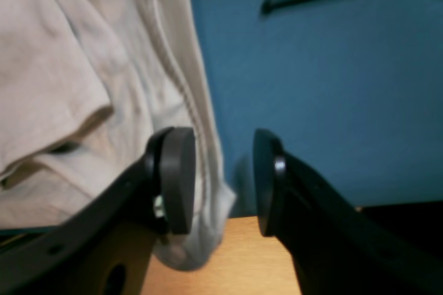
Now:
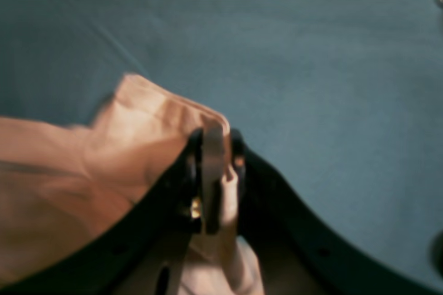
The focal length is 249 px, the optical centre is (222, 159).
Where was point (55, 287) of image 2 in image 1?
on the gripper
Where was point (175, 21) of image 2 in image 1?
out of view
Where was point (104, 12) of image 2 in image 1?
out of view
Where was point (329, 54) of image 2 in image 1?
out of view
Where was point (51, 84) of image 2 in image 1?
out of view
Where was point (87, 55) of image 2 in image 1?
out of view
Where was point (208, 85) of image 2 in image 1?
out of view
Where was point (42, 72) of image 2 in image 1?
out of view
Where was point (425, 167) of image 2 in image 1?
out of view
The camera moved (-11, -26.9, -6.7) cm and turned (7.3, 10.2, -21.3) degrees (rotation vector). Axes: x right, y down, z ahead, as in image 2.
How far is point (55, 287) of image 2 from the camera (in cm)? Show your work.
Match in image 1: it moves with the camera, so can't triangulate
Estimated depth ≈ 4.7 cm
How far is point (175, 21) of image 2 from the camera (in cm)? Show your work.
Match in image 1: out of view, so can't triangulate
Estimated depth ≈ 20.0 cm
